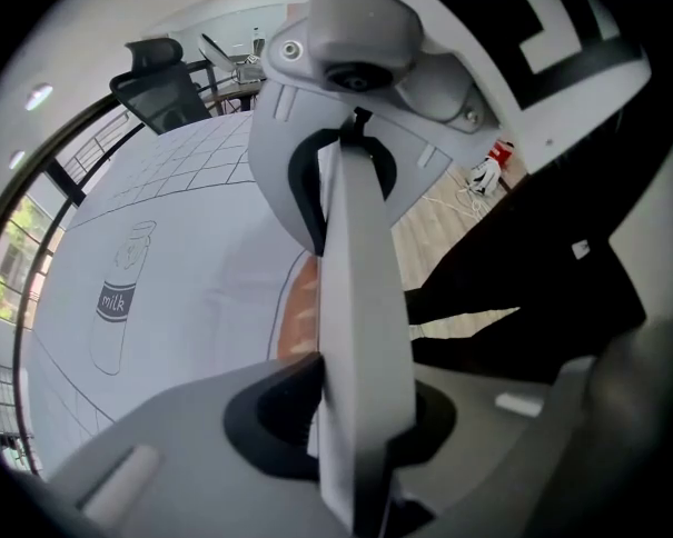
Operator: Say the depth of pixel (x=360, y=163). Answer in inches. No need to be exact. Format: JSON
Robot: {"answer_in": 4}
Operator: Where in the image do you see the pale bar, and how far from the camera (in inches)? Format: JSON
Robot: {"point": [358, 263], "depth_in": 2}
